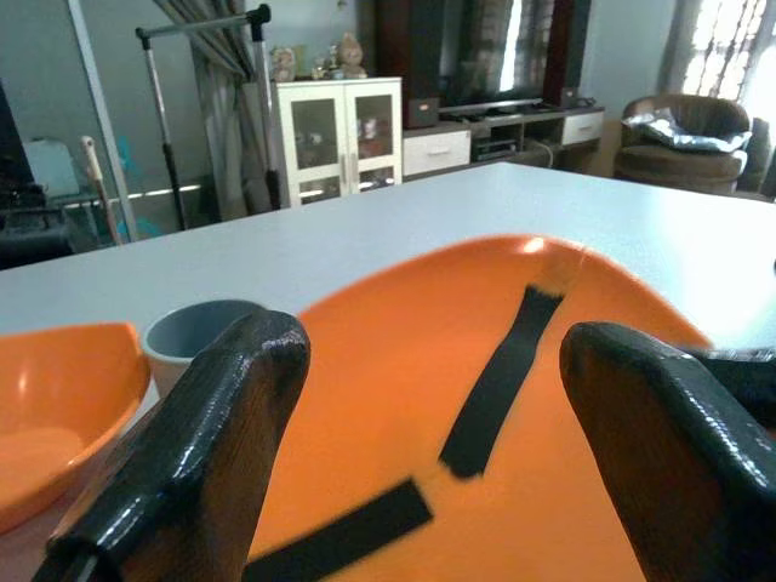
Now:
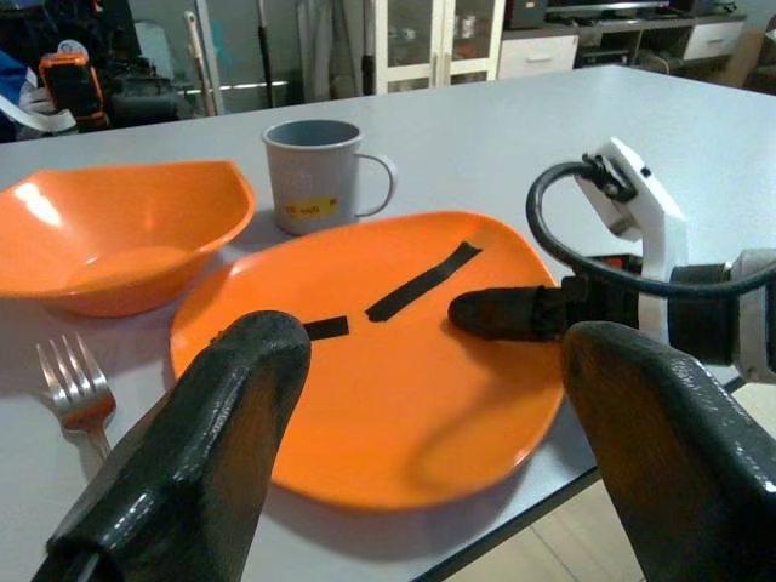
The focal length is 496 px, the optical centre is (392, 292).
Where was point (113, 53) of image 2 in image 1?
[0, 182]
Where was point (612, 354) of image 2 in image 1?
on the gripper
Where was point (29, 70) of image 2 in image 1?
out of view
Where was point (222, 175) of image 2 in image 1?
[115, 335]
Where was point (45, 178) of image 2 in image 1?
out of view
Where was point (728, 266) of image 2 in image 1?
hidden
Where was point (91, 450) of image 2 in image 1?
out of view
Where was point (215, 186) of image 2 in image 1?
[107, 348]
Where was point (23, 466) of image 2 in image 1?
out of view
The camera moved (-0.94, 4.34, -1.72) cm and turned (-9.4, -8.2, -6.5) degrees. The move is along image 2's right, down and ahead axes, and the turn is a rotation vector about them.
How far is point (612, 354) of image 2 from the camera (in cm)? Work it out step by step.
Match in image 1: it moves with the camera, so can't triangulate
Depth: about 8.3 cm
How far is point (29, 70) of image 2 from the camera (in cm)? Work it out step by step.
Match in image 1: out of view, so can't triangulate
Depth: about 78.0 cm
